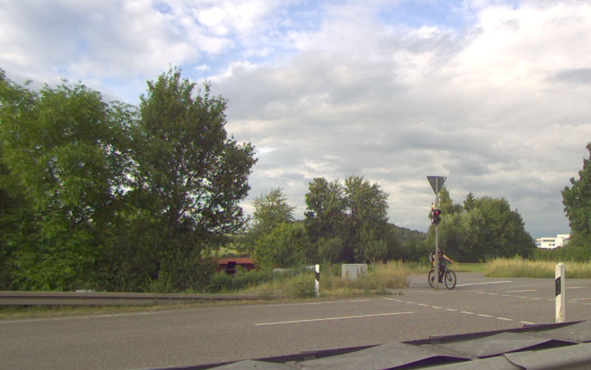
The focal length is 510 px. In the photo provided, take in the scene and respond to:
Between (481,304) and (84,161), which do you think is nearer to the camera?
(481,304)

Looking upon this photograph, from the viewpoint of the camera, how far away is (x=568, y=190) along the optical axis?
1530 inches

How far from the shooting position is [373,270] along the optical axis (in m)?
21.7

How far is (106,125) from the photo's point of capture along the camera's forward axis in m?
15.6

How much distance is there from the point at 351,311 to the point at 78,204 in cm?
914

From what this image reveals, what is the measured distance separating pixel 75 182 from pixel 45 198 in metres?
1.12

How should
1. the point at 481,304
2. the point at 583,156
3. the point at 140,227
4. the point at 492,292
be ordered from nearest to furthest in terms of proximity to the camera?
the point at 481,304 < the point at 492,292 < the point at 140,227 < the point at 583,156

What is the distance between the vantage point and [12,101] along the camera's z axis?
1597cm

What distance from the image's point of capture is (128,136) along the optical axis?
54.0ft

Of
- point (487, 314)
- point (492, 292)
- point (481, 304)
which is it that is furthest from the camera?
point (492, 292)

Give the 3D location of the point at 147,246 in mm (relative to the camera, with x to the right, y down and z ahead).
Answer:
(-4700, 1926, 17069)

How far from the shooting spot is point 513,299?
13.3 metres

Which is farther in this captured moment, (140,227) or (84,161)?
(140,227)

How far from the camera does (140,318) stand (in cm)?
1104

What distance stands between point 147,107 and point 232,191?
148 inches

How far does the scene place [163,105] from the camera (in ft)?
55.5

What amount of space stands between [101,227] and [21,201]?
2.32 meters

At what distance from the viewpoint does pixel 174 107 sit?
16798 millimetres

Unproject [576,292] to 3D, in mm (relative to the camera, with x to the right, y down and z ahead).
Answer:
(8604, 3153, 14738)

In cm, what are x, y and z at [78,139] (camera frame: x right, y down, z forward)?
(-593, -116, 1512)

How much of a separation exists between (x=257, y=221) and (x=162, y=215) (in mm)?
55360

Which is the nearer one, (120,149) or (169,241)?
(120,149)

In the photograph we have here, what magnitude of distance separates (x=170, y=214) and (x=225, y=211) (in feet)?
5.97
